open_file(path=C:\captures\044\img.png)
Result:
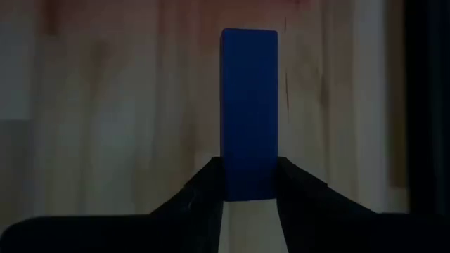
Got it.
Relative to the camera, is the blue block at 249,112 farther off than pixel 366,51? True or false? false
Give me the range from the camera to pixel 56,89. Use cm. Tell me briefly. 13 centimeters, roughly.
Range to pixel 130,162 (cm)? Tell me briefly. Depth: 13 centimeters.
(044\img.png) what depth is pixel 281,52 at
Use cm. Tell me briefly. Approximately 15 centimeters.
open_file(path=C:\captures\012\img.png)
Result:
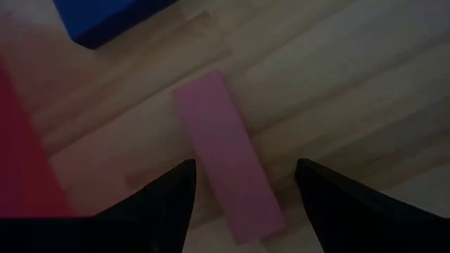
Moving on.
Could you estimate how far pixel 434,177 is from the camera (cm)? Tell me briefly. Maybe 10 centimeters.
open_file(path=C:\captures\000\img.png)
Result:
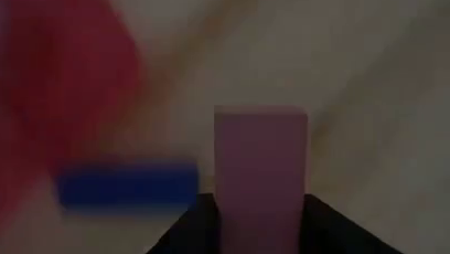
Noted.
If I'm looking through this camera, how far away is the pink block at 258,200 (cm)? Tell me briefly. The pink block at 258,200 sits about 10 centimeters away.
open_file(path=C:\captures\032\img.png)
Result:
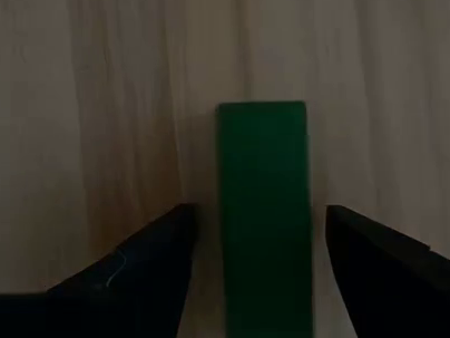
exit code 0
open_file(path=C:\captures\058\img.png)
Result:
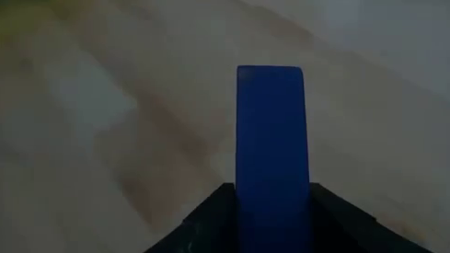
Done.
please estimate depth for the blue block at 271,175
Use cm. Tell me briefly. Estimated at 9 centimeters.
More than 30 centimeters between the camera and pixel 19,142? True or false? false
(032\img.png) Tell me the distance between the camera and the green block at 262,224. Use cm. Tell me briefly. Its depth is about 9 centimeters.
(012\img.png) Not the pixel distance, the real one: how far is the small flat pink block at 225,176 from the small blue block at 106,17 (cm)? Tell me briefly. I'd say 9 centimeters.
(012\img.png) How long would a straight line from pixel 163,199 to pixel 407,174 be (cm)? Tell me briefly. About 10 centimeters.
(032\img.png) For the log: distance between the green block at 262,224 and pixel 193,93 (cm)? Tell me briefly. 4 centimeters
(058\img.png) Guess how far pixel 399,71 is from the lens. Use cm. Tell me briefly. I'd estimate 19 centimeters.
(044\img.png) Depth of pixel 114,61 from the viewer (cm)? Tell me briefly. Estimated at 14 centimeters.
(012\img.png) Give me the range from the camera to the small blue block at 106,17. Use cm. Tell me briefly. Close to 11 centimeters.
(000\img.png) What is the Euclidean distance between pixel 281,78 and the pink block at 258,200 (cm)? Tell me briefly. I get 11 centimeters.
